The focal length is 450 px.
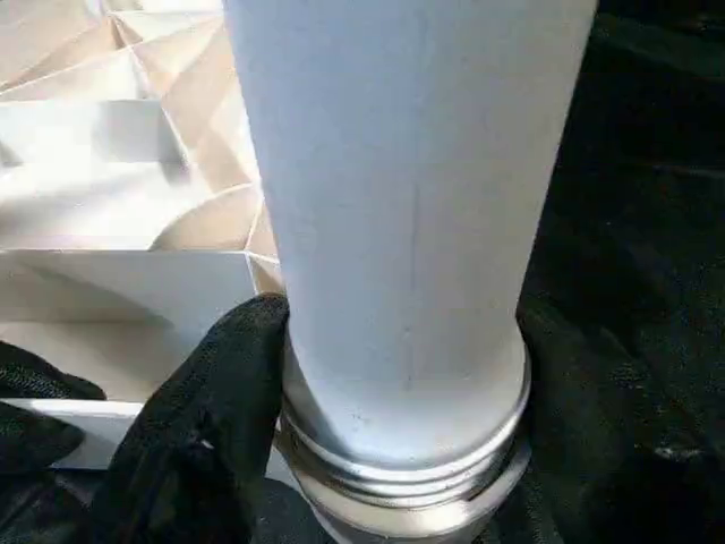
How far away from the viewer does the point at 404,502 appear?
0.081m

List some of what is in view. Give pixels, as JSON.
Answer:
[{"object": "leg", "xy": [407, 205]}]
